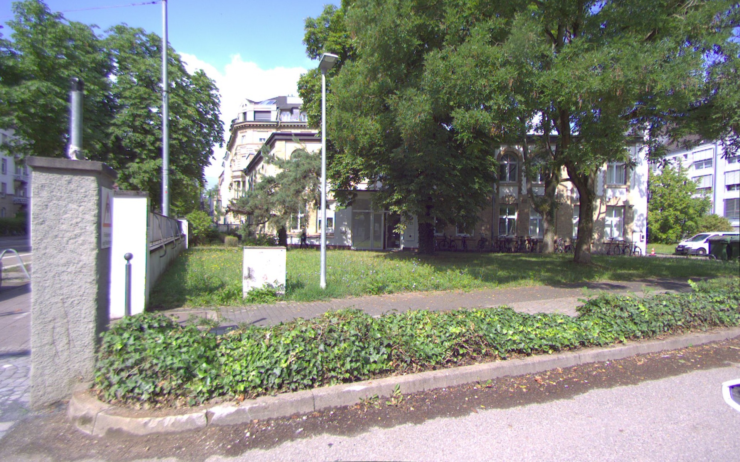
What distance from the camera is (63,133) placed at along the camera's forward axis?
1293 centimetres

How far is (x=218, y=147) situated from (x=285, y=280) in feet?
93.4

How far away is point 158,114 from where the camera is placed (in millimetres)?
3602

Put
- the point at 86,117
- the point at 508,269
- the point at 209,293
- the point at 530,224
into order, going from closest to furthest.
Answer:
the point at 209,293
the point at 508,269
the point at 86,117
the point at 530,224

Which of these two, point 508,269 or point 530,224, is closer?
point 508,269

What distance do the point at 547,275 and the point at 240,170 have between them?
5117 centimetres

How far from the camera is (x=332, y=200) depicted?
23166 mm

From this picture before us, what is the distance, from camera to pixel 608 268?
42.3ft

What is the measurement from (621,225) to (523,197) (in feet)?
23.0

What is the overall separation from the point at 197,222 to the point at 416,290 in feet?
73.9

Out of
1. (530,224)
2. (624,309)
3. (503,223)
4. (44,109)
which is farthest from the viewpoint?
(503,223)

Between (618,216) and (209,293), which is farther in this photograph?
(618,216)

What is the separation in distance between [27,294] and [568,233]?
91.0ft

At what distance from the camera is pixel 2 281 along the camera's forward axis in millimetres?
7904

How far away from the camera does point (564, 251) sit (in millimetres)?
21687

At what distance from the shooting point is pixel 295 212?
2061 centimetres

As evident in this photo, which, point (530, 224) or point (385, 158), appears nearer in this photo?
point (385, 158)

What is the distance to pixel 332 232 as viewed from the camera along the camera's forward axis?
27135 millimetres

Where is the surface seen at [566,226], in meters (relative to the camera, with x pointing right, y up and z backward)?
(13.35, 0.46, -26.14)

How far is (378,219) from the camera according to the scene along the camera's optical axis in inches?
993

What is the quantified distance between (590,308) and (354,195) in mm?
17032

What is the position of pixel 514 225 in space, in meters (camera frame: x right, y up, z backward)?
(10.05, 0.58, -26.91)

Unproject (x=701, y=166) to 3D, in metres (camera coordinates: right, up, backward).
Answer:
(41.70, 8.19, -48.14)
